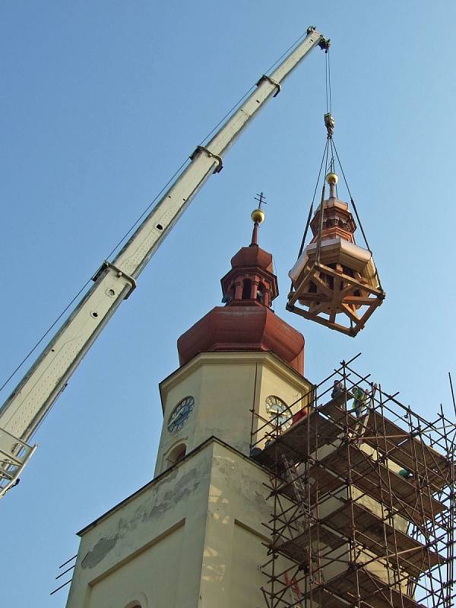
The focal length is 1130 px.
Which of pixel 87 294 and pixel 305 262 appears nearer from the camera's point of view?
pixel 87 294

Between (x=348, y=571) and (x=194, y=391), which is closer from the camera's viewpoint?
(x=348, y=571)

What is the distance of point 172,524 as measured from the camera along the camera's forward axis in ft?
74.3

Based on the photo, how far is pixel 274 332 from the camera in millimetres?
28547

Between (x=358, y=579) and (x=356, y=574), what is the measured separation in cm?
40

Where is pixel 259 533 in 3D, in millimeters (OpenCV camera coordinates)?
(628, 4578, 22516)

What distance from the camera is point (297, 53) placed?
27516mm

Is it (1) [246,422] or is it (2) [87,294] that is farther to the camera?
(1) [246,422]

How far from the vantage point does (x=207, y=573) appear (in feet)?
68.6

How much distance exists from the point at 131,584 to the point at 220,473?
9.46 feet

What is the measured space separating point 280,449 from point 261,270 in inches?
381

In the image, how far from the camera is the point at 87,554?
81.1ft

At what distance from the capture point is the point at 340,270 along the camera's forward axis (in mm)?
23484

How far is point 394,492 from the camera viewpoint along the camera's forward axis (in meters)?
23.0

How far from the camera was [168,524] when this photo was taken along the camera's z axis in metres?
22.8

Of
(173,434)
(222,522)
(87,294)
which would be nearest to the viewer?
(87,294)

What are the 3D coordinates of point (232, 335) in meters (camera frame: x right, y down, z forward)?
(0.12, 0.79, 28.28)

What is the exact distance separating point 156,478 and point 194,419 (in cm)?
232

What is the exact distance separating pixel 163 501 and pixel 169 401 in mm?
4625

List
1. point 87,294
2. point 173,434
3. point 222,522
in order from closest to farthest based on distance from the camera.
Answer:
point 87,294 < point 222,522 < point 173,434

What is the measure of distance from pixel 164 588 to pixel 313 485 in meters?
3.72

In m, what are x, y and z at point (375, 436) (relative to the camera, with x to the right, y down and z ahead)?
(2.98, 2.68, 22.81)

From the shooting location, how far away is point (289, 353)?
93.7 feet
